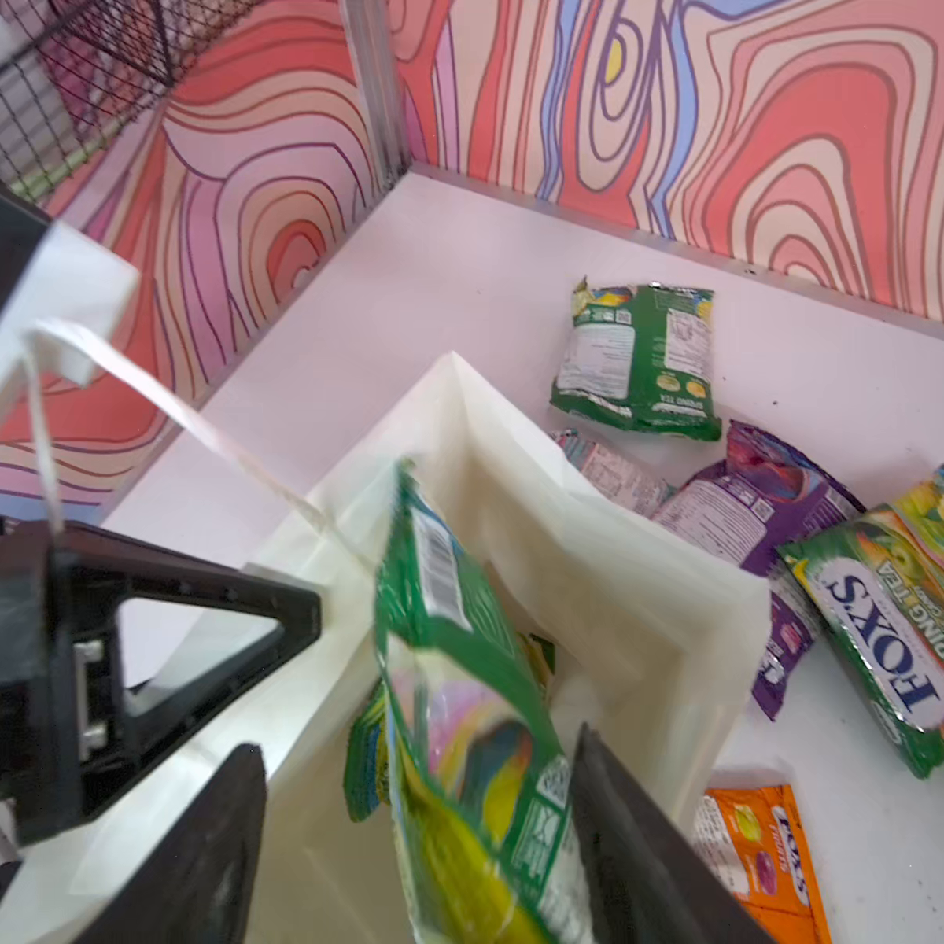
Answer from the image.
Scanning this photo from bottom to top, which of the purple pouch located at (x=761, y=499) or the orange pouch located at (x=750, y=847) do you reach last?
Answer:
the purple pouch
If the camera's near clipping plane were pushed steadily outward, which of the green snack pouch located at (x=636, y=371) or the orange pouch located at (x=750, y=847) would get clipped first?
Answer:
the orange pouch
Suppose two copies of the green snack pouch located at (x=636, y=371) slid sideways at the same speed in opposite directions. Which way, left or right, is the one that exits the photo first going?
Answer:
right
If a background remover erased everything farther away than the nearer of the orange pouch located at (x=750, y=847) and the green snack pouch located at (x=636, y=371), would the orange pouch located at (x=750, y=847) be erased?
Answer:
no
